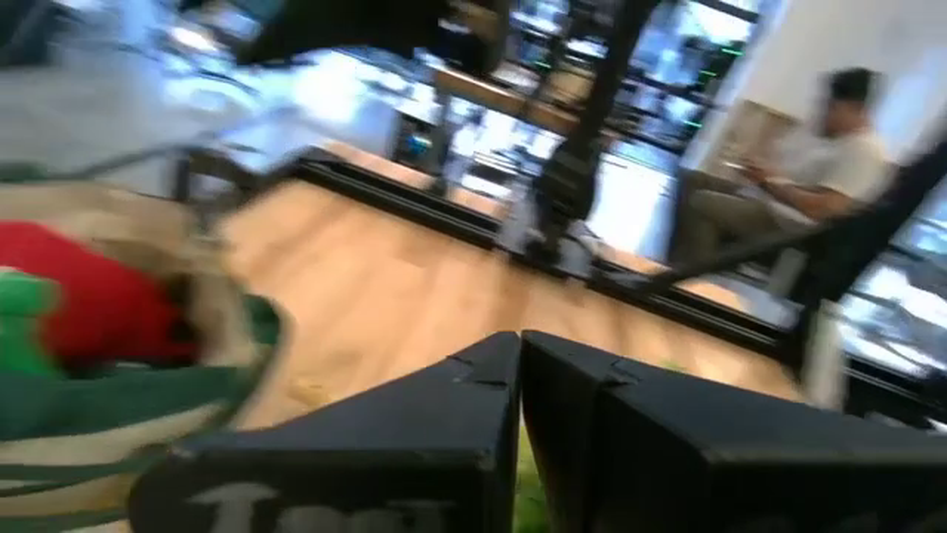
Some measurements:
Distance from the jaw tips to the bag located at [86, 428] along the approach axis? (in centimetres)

around 5.1 cm

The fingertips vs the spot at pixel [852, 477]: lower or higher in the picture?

higher

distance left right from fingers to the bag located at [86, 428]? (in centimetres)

left 15.8 cm

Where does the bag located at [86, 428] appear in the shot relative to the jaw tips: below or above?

below

